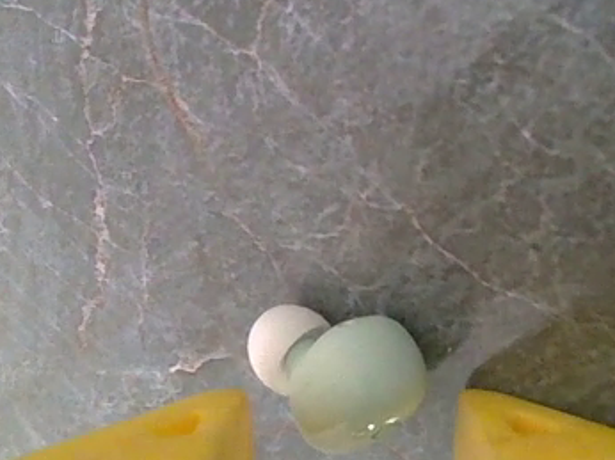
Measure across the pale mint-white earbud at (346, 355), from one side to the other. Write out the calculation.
Actual size ≈ 1.7 cm
Opposite edges: (289, 400), (394, 320)
Size in pixels = √((394 − 289)² + (400 − 320)²) = 132 px
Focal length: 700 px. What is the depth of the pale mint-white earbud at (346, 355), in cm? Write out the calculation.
Depth = focal length × actual size / size in pixels = 700 × 1.7 / 132 = 9.0 cm
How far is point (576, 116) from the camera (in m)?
0.063
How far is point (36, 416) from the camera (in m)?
0.213
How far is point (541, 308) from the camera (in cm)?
7.6
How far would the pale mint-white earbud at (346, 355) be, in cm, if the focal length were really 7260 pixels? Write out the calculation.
Depth = focal length × actual size / size in pixels = 7260 × 1.7 / 132 = 93.5 cm
